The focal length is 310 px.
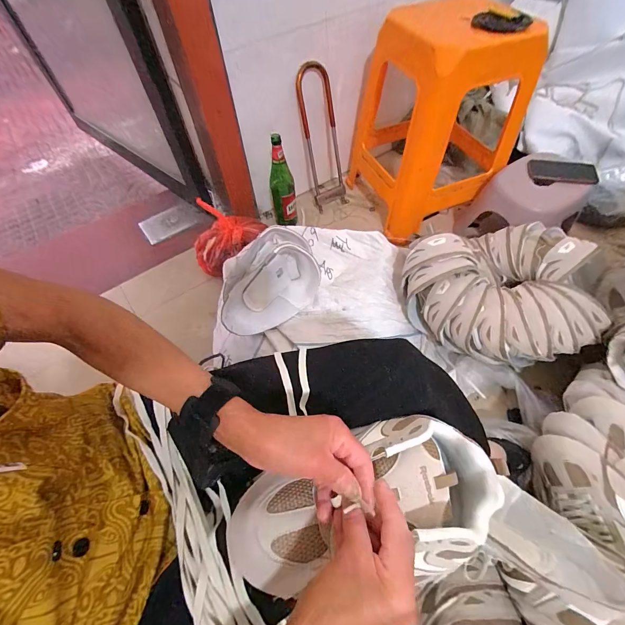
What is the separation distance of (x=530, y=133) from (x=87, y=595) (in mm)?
1395

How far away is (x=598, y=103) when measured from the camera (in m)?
0.939

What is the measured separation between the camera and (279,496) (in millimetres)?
294

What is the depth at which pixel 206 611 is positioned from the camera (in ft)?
0.860

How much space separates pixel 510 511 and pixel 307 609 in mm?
423

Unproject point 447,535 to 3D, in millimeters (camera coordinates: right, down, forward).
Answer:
(112, 185, 258)

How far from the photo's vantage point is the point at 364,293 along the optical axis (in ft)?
2.434

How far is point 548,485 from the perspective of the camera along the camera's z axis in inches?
21.52

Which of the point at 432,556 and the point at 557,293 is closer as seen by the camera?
the point at 432,556

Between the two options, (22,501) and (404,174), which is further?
(404,174)

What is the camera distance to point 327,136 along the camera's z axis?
965mm

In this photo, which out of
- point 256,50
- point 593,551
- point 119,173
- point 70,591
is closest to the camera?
point 70,591

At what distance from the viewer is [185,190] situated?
3.337 ft

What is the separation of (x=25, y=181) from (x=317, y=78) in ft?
3.820

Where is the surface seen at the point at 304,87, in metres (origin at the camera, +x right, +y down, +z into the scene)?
(-0.021, -0.574, 0.808)

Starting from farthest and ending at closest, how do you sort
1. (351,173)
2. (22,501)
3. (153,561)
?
(351,173), (153,561), (22,501)

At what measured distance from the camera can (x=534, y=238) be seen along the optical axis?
0.716 meters

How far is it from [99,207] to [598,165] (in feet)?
5.405

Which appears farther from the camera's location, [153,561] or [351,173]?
[351,173]

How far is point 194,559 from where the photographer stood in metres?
0.284

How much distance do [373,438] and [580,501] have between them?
0.440 m

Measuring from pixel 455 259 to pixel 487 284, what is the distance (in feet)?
0.314

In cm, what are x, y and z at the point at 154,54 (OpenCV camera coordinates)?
(-33.6, -54.7, 67.8)
